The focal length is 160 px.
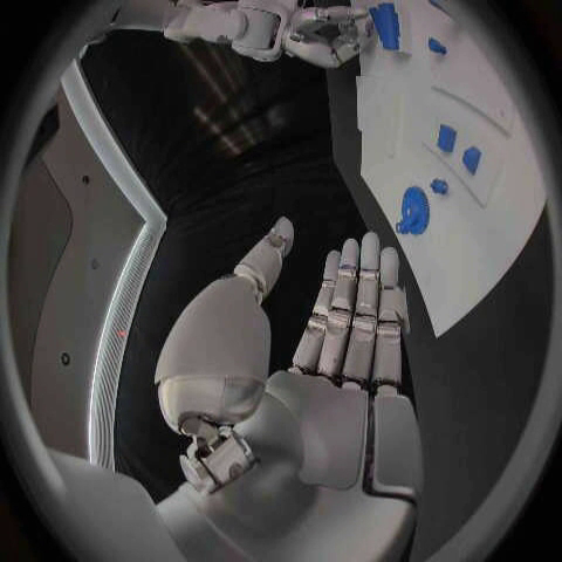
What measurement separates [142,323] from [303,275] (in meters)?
1.470

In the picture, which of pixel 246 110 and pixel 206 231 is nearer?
pixel 246 110

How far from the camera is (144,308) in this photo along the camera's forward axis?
3.807ft

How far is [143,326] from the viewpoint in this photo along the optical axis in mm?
1082

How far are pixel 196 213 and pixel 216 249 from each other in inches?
22.85

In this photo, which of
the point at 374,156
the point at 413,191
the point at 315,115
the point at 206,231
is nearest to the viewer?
the point at 413,191

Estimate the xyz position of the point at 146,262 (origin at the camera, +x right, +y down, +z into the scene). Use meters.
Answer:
(-1.487, -0.162, 1.358)

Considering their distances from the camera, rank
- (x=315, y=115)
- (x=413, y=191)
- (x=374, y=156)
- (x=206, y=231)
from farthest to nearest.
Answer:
(x=206, y=231), (x=315, y=115), (x=374, y=156), (x=413, y=191)

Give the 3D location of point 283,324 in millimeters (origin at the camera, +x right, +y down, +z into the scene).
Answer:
(1, 151, 683)

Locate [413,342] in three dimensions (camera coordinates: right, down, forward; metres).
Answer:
(0.282, 0.106, 0.267)

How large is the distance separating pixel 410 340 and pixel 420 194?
0.260 metres

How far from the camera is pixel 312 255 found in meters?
0.749

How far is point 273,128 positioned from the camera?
87.5 centimetres

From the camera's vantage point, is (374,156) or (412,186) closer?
(412,186)

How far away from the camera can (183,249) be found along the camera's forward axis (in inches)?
46.71

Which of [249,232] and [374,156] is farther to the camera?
[249,232]

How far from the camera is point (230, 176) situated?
119.3cm

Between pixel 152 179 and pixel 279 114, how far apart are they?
1372 mm

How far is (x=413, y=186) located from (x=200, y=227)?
1368 mm

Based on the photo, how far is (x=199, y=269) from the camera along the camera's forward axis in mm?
1006

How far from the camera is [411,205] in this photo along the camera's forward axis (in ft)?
0.507

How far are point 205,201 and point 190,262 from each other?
0.537 meters

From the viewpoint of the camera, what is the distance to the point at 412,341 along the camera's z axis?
270 millimetres
